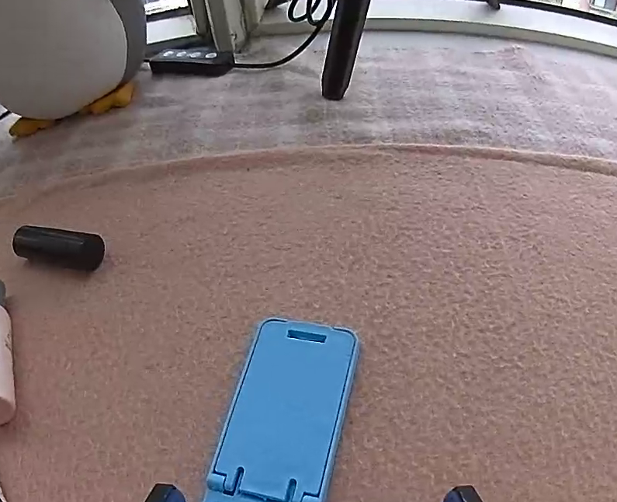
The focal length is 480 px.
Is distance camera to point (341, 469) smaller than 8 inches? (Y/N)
Y
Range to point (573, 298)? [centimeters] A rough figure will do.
17 centimeters
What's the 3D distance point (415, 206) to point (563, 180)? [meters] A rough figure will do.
0.09 meters
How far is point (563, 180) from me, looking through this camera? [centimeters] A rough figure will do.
22 centimeters
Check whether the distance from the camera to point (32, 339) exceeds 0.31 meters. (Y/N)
N
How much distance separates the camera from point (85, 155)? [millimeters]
277 millimeters
